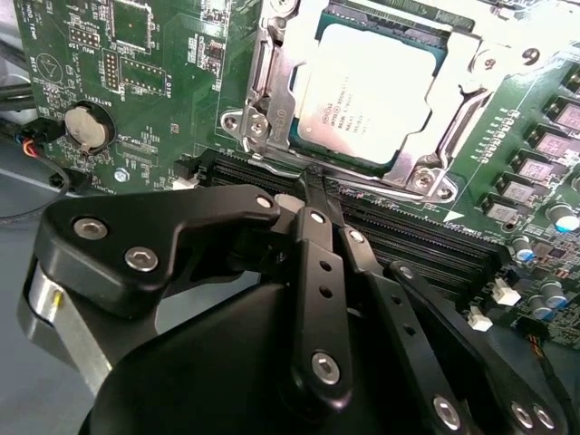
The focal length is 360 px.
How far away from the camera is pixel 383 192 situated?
15.4cm

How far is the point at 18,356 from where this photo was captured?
4.99 inches

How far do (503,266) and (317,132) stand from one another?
9.5cm

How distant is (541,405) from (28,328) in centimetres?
11.7

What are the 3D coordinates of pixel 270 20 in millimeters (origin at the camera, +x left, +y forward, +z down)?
(6, 121, -66)

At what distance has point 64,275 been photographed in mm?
68

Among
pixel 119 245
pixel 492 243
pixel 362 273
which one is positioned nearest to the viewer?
pixel 119 245

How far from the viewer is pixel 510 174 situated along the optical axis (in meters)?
0.14

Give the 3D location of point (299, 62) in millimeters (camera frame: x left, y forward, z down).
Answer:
(-4, 125, -53)

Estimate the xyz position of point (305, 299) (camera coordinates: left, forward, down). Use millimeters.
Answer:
(-4, 75, 18)

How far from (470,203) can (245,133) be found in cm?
9.8

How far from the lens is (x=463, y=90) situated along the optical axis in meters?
0.12

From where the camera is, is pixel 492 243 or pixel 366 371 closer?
pixel 366 371

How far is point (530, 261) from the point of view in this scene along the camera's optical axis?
15.9cm

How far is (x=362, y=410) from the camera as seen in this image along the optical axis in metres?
0.07

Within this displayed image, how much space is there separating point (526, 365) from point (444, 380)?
5.30 inches

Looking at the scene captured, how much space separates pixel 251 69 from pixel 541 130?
0.343 feet

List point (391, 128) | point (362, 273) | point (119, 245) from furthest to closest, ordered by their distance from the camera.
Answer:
1. point (391, 128)
2. point (362, 273)
3. point (119, 245)

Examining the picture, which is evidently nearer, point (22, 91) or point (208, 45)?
point (208, 45)

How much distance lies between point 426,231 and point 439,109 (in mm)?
57

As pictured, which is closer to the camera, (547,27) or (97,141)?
(547,27)

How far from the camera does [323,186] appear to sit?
0.15 m

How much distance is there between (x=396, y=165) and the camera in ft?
0.46
